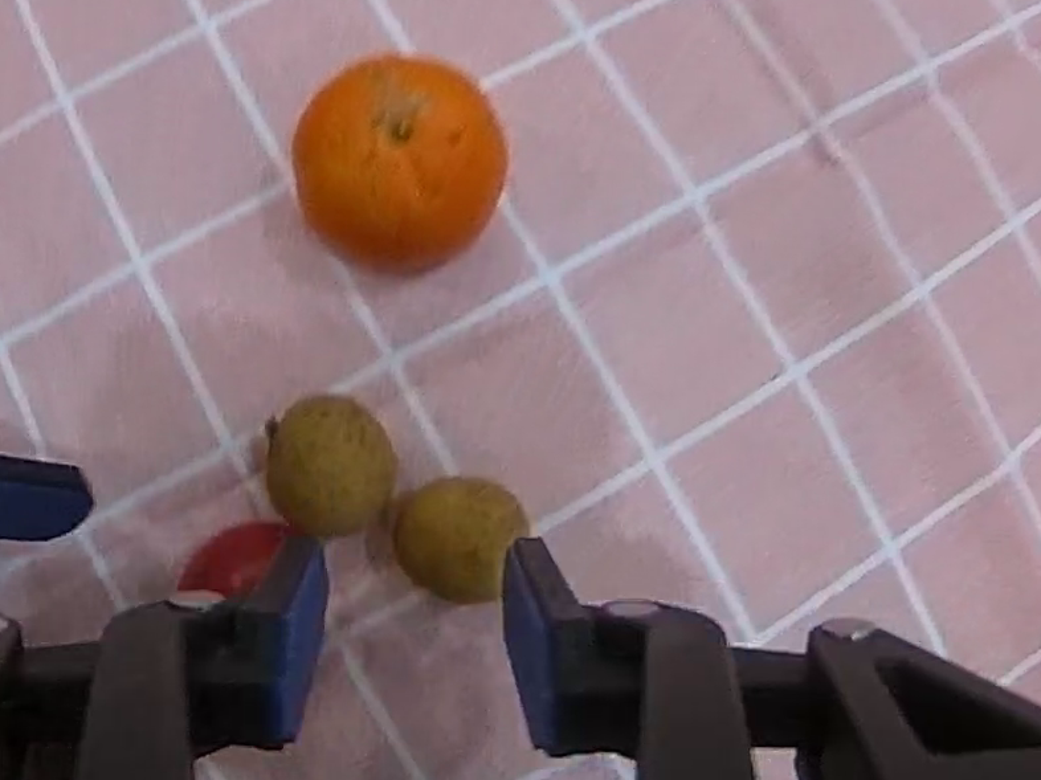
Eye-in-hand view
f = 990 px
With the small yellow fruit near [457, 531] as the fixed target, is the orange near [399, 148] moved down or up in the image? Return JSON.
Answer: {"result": "down"}
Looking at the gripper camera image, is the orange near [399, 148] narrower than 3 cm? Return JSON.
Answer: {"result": false}
